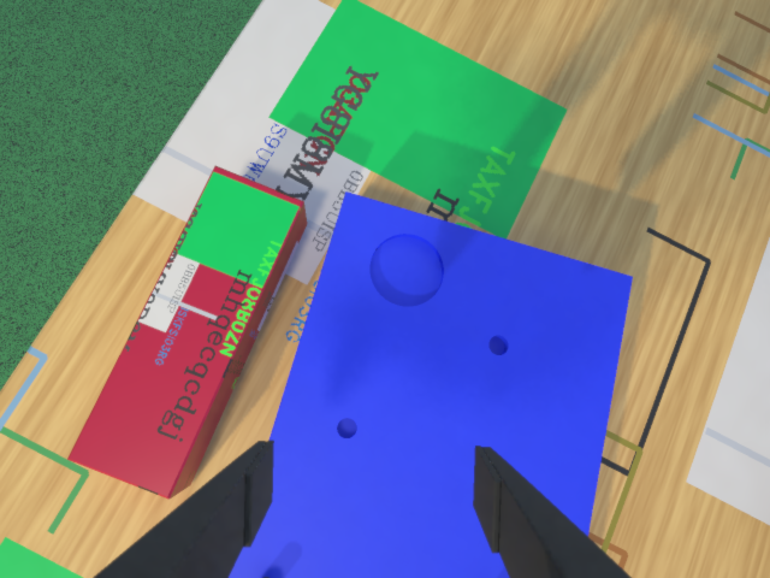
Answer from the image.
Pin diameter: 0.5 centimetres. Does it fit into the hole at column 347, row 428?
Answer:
Yes
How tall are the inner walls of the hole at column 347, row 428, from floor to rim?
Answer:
0.5 centimetres
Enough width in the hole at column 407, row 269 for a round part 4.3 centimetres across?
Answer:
No
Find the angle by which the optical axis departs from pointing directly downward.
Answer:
13 deg
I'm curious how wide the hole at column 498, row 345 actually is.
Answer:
0.8 centimetres
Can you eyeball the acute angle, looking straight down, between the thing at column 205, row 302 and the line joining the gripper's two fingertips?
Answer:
70 deg
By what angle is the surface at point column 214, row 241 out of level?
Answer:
0 deg
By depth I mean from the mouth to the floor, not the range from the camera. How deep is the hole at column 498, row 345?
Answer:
0.5 centimetres
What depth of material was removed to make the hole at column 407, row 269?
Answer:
0.4 centimetres
